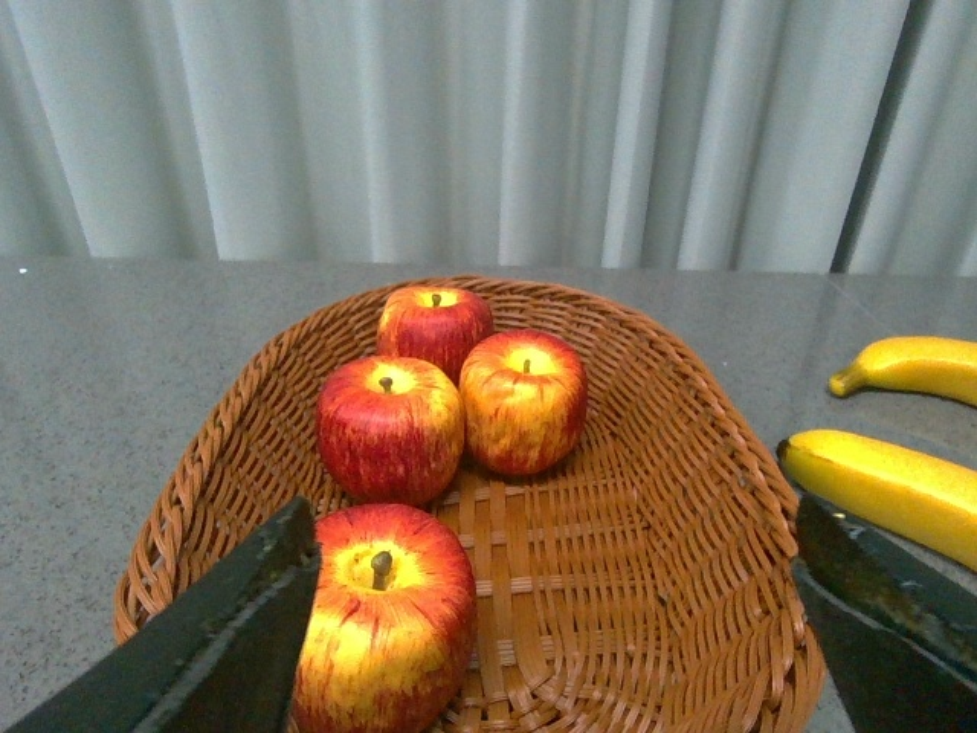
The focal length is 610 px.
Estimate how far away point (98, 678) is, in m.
0.06
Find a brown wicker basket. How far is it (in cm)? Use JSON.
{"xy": [638, 607], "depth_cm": 25.1}
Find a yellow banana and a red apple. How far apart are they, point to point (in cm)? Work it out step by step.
Yellow banana: pixel (935, 365), depth: about 41.3 cm
Red apple: pixel (524, 377), depth: about 29.2 cm
Difference in the image plane: about 28.9 cm
Depth difference = 41.3 - 29.2 = 12.1 cm
Straight-line distance = sqrt(difference in the image plane^2 + depth difference^2) = sqrt(28.9^2 + 12.1^2) = 31.3 cm
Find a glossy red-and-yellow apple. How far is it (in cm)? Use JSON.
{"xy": [391, 632], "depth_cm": 16.8}
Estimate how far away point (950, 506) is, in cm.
28.2
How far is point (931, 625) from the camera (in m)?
0.07
